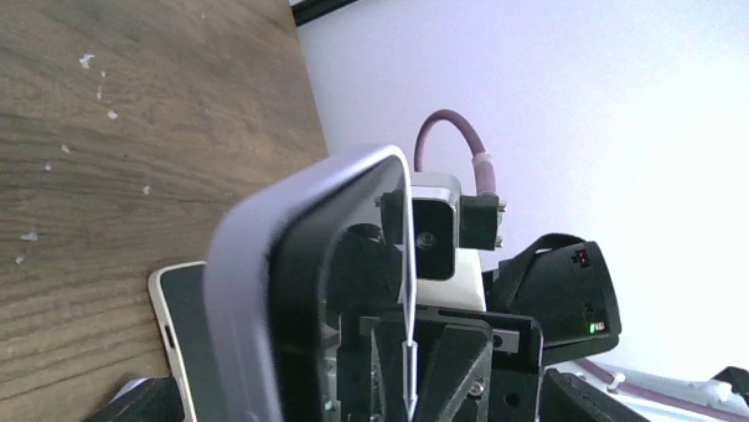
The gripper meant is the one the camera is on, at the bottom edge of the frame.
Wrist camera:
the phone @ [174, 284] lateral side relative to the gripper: left
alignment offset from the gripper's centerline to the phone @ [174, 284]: left by 15.1 centimeters; down by 13.9 centimeters
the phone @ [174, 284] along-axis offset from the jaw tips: 26.9 centimeters
